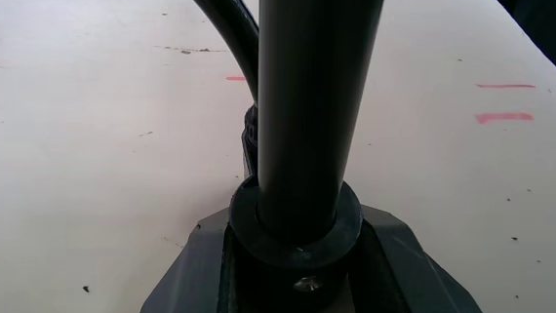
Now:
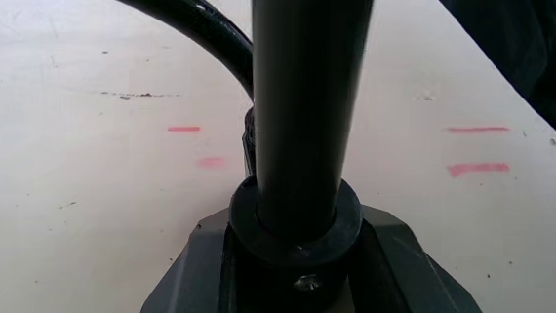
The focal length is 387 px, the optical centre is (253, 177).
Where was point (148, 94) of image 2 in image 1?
[207, 49]
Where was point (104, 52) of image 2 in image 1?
[165, 14]
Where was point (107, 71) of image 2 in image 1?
[168, 30]
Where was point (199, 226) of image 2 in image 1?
on the gripper
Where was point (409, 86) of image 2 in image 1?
[442, 48]
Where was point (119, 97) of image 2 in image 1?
[181, 51]
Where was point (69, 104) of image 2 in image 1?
[137, 56]
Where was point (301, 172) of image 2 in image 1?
on the gripper
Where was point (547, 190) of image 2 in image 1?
out of view
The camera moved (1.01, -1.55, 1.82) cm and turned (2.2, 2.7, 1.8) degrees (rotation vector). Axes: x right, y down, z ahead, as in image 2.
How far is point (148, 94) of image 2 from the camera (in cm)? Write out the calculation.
Match in image 1: (207, 49)
Lens distortion: small
Without the rotation = (207, 49) rotated by (-2.2, -2.7, -1.8) degrees = (185, 66)
Shift in x = 185 - 148 = 37 px
Pixels from centre = 185 - 253 = -68 px
Depth = (focal length × move right - pixels from centre × move ahead) / shift = (387 × 1.01 - (-68) × 1.82) / 37 = (390.87 - (-123.76)) / 37 = 514.63 / 37 = 13.9 cm
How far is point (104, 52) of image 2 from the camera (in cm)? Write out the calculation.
Match in image 1: (165, 14)
Lens distortion: small
Without the rotation = (165, 14) rotated by (-2.2, -2.7, -1.8) degrees = (142, 32)
Shift in x = 142 - 104 = 38 px
Pixels from centre = 142 - 253 = -111 px
Depth = (focal length × move right - pixels from centre × move ahead) / shift = (387 × 1.01 - (-111) × 1.82) / 38 = (390.87 - (-202.02)) / 38 = 592.89 / 38 = 15.6 cm
